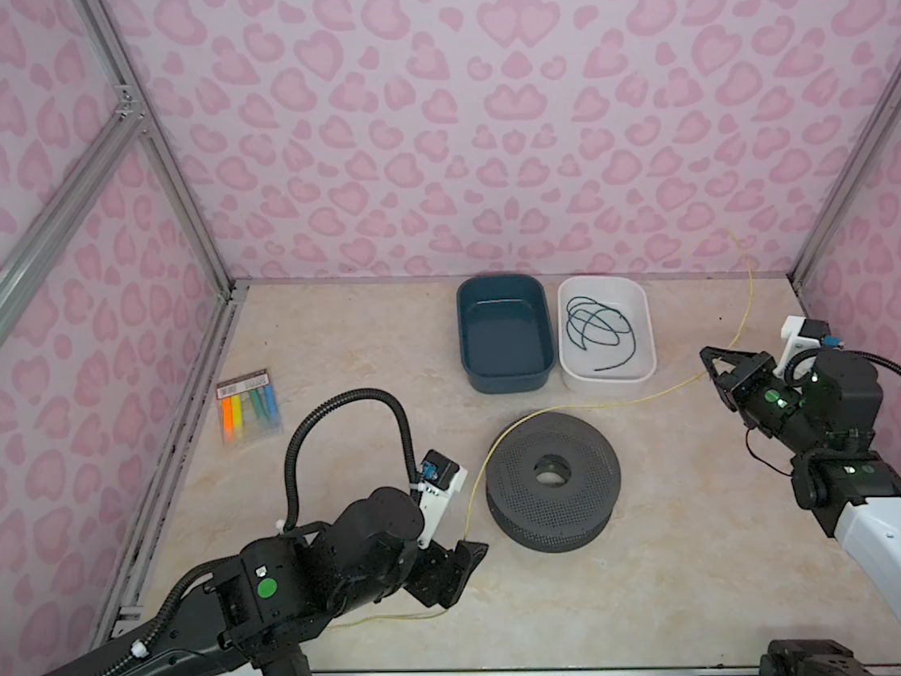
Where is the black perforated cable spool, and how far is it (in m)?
(560, 502), 0.860 m
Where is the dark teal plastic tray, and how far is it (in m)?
(507, 319), 1.171 m
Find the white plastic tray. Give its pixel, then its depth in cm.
(606, 339), 112.4 cm
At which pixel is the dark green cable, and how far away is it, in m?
(630, 325), 1.152 m
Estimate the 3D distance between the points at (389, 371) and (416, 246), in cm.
26.7
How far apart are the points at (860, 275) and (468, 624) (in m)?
0.903
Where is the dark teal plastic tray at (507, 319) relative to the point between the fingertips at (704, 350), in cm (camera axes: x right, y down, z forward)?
-24.5, -4.9, 37.1
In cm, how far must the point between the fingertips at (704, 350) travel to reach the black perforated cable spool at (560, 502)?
29.1
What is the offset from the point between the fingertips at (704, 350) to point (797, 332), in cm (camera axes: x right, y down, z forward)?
8.6, -2.5, -7.2
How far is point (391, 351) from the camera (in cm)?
111.9
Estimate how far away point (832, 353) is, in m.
0.628
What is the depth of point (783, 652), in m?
0.672
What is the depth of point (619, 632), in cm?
81.5
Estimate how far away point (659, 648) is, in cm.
80.5
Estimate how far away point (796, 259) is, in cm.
123.4
